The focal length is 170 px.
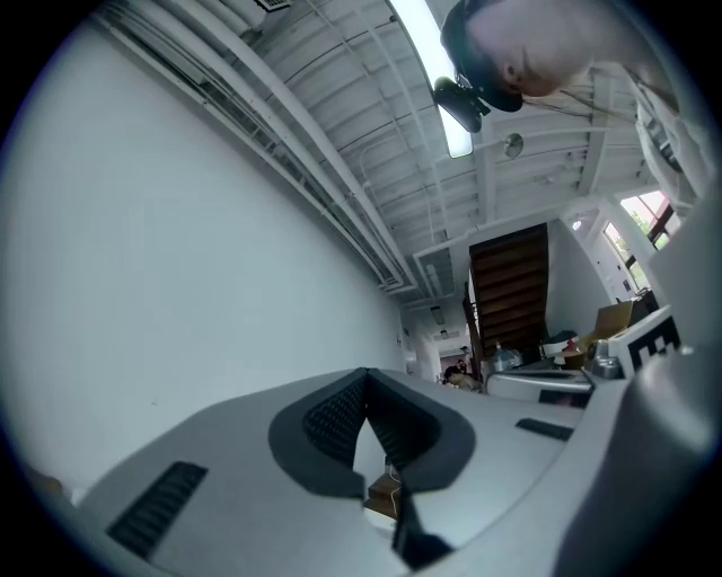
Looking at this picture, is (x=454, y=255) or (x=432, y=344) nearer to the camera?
(x=454, y=255)

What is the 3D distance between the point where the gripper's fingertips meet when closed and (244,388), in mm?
807

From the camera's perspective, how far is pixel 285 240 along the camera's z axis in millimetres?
1080

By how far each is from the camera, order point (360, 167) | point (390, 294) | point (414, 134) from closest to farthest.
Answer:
point (414, 134) < point (360, 167) < point (390, 294)

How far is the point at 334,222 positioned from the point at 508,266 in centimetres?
242.8

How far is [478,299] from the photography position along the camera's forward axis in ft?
7.531

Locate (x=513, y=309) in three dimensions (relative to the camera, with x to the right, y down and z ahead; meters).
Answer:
(2.497, 0.354, 2.264)

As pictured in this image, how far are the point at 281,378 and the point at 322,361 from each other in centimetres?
33.5

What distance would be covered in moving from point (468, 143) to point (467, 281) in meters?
2.196

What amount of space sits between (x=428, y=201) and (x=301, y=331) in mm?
1709

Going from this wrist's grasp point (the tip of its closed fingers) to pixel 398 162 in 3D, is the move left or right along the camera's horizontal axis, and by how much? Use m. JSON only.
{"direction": "right", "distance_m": 0.312}

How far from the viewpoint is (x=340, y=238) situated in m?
1.785

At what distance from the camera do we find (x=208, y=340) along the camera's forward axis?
1.723 ft

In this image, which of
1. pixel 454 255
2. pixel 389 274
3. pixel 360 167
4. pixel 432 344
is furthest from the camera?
pixel 432 344

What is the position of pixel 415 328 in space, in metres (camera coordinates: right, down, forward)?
(1.233, 0.949, 3.821)

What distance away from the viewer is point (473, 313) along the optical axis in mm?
2982

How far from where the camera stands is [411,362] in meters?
2.851

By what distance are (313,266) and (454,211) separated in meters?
1.660

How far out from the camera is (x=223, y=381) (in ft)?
1.721

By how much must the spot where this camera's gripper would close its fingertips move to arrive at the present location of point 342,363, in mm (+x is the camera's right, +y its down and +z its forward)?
(-166, 530, 1133)

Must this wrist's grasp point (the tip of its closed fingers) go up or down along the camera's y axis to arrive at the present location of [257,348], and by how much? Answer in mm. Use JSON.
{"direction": "down", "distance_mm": 238}

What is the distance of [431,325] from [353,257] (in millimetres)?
2911

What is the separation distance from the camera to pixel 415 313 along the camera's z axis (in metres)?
3.745

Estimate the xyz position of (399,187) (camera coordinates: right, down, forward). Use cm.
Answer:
(36.4, -99.2, 151.4)

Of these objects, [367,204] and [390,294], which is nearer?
[367,204]

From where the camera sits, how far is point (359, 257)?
211.4 centimetres
